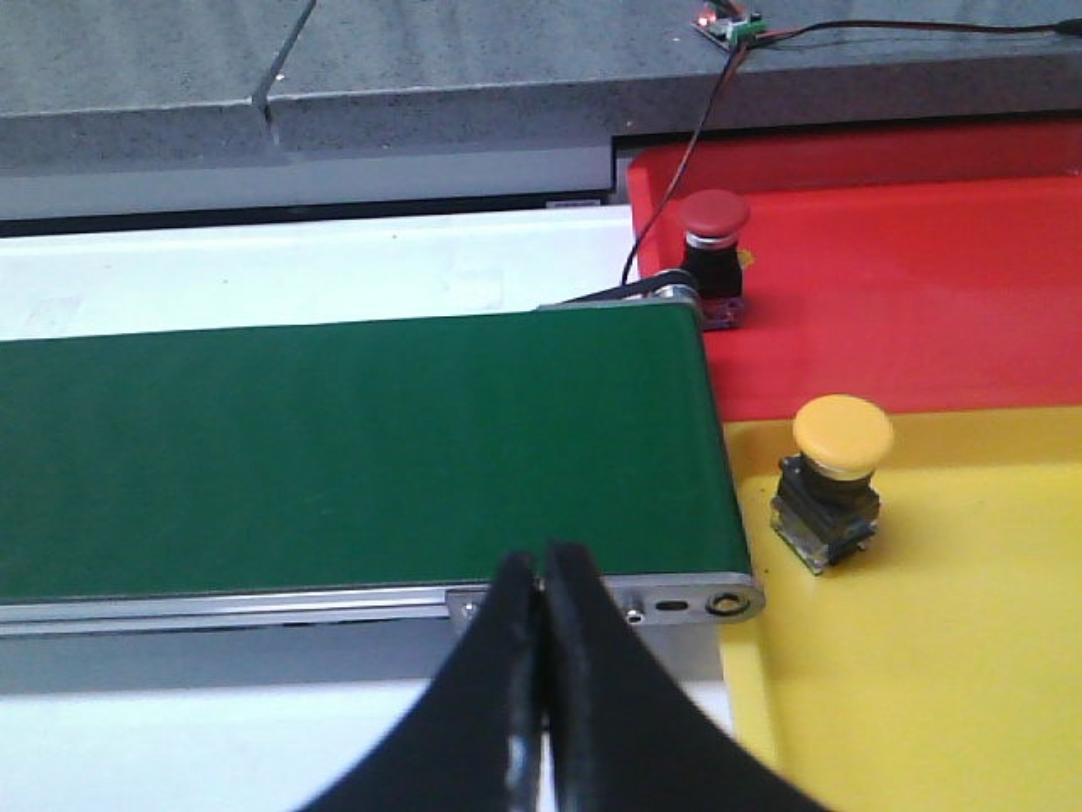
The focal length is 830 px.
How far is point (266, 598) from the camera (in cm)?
30.7
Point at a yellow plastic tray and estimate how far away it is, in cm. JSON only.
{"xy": [907, 677], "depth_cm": 33.3}
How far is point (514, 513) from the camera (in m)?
0.323
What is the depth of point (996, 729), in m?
0.315
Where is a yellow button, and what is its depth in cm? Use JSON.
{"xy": [842, 432], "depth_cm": 32.6}
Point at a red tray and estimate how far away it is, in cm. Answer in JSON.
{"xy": [915, 295], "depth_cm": 49.4}
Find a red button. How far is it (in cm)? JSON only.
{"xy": [715, 212], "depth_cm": 43.9}
